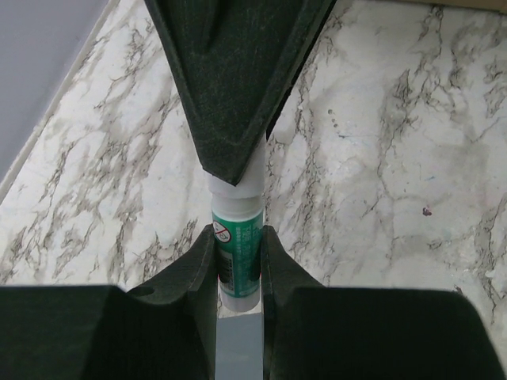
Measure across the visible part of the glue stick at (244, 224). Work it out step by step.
Physical size ≈ 1.9 cm
Edge pixels: (213, 224), (262, 225)
Apparent size = √((262 − 213)² + (225 − 224)²) = 49 px
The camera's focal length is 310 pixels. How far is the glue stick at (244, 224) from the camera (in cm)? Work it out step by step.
Distance = focal length × physical size ÷ apparent size = 310 × 1.9 ÷ 49 = 12.0 cm
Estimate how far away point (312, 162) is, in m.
0.363
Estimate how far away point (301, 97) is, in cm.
39.0
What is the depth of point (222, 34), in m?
0.079
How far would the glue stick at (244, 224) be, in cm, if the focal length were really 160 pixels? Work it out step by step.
Distance = focal length × physical size ÷ apparent size = 160 × 1.9 ÷ 49 = 6.2 cm
